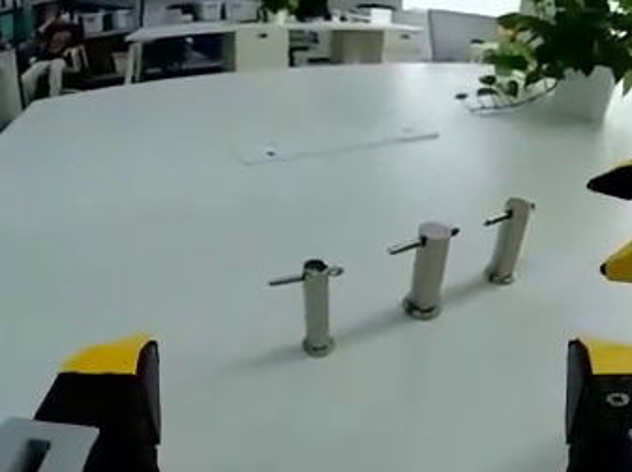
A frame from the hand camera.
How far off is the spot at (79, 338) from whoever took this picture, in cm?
~22.8 cm
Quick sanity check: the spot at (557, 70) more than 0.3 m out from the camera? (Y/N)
Y
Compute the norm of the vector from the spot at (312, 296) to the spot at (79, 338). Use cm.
~16.4 cm
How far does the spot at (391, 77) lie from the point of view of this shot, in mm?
~940 mm
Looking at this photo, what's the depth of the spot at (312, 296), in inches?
~8.2 in
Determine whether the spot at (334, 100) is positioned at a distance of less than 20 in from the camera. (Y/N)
N
